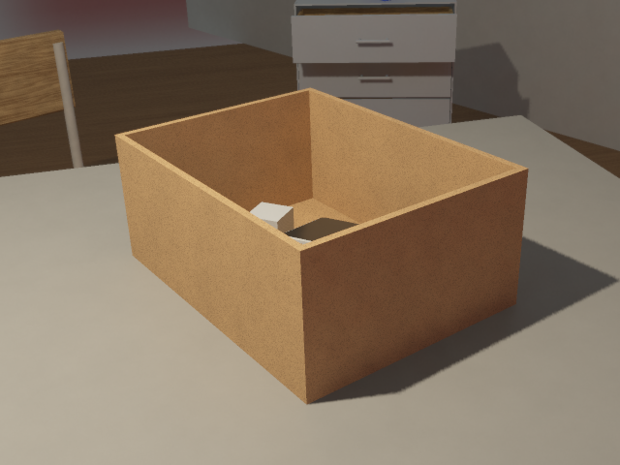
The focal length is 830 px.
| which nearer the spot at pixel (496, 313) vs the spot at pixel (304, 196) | The spot at pixel (496, 313) |
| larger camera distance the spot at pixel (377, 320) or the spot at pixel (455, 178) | The spot at pixel (455, 178) |
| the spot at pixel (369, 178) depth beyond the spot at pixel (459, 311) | 8 in |
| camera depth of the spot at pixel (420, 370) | 34 in |
